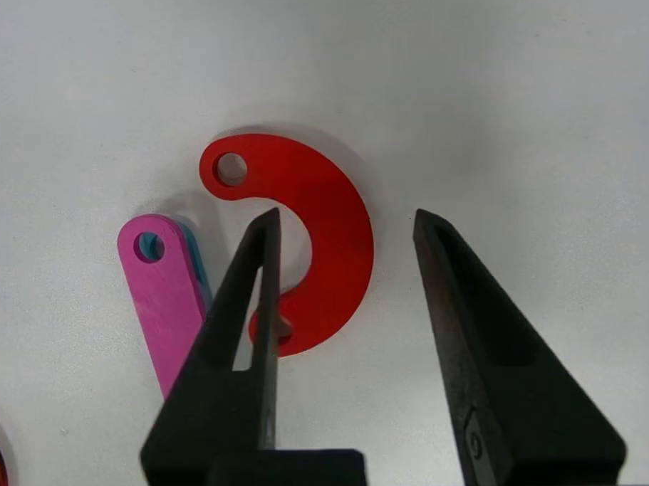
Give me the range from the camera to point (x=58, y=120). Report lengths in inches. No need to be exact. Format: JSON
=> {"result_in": 5}
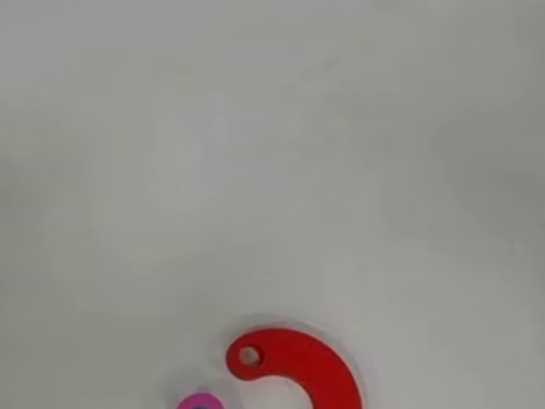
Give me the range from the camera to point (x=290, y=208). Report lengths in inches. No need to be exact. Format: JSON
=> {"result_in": 15}
